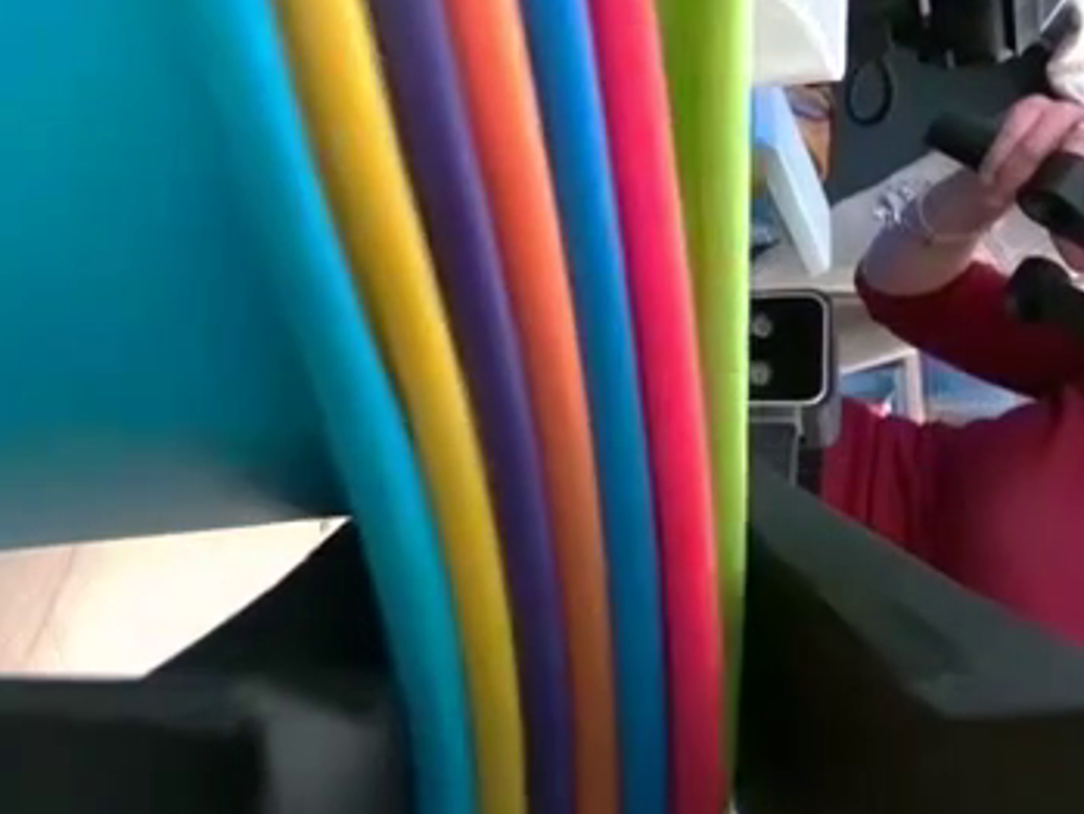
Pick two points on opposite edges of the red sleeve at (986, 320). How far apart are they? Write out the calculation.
True size ≈ 6.6 cm
Endpoints: (961, 368), (1005, 286)
Size in pixels = √((1005 − 961)² + (368 − 286)²) = 93 px
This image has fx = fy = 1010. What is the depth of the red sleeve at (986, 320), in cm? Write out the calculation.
Depth = focal length × true size ÷ size in pixels = 1010 × 6.6 ÷ 93 = 71.7 cm
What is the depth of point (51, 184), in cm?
6.2
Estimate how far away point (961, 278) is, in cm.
69.0
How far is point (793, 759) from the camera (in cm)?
7.5
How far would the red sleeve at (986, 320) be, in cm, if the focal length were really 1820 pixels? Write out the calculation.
Depth = focal length × true size ÷ size in pixels = 1820 × 6.6 ÷ 93 = 129.2 cm
